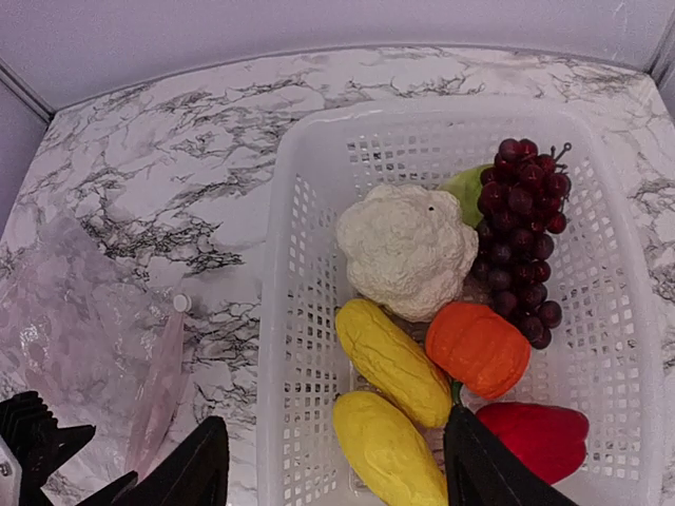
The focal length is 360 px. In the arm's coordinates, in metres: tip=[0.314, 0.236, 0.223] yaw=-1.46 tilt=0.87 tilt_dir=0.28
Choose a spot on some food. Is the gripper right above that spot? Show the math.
Food: at (477, 348)
Going straight down, the gripper lands at: (376, 409)
Gap right in the image ≈ 0.069 m
Gap up in the image ≈ 0.037 m
Image right, in the arm's axes = (cos(yaw), sin(yaw)) = (cos(-1.46), sin(-1.46)) = (0.111, -0.994)
Image up, in the arm's axes = (-sin(yaw), cos(yaw)) = (0.994, 0.111)
Move = gap right × image right + gap up × image up = 0.069 × (0.111, -0.994) + 0.037 × (0.994, 0.111) = (0.044, -0.064) m
New position = tip + move = (0.314, 0.236) + (0.044, -0.064) = (0.358, 0.172) m
Length of the move = √(0.044² + (-0.064)²) = 0.078 m
Lined up (within 0.02 m)? 0.078 ≥ 0.02, so no
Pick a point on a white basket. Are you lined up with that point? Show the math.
White basket: at (276, 348)
Going straight down, the gripper lands at: (376, 409)
Gap right in the image ≈ -0.057 m
Gap up in the image ≈ 0.042 m
Image right, in the arm's axes = (cos(yaw), sin(yaw)) = (cos(-1.46), sin(-1.46)) = (0.111, -0.994)
Image up, in the arm's axes = (-sin(yaw), cos(yaw)) = (0.994, 0.111)
Move = gap right × image right + gap up × image up = -0.057 × (0.111, -0.994) + 0.042 × (0.994, 0.111) = (0.035, 0.061) m
New position = tip + move = (0.314, 0.236) + (0.035, 0.061) = (0.349, 0.297) m
Length of the move = √(0.035² + 0.061²) = 0.070 m
Lined up (within 0.02 m)? 0.070 ≥ 0.02, so no
